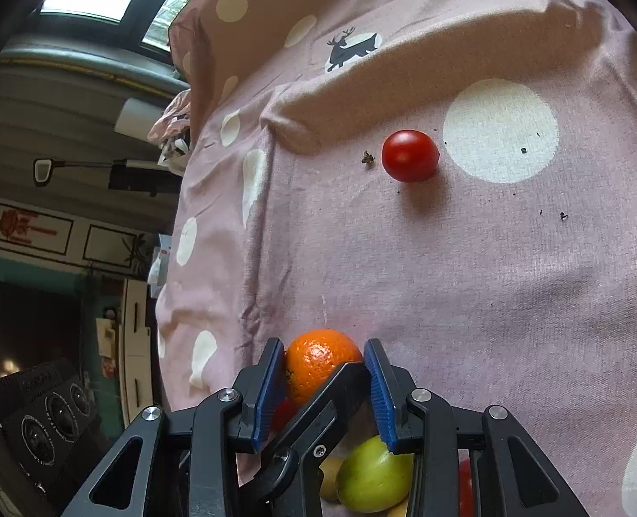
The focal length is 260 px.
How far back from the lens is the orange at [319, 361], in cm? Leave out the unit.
10.5
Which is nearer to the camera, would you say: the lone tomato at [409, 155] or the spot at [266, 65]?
lone tomato at [409, 155]
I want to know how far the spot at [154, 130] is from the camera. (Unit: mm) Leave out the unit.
522
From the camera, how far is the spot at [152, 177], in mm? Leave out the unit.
1065
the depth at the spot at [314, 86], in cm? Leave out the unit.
16.3
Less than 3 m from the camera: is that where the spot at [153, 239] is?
Yes
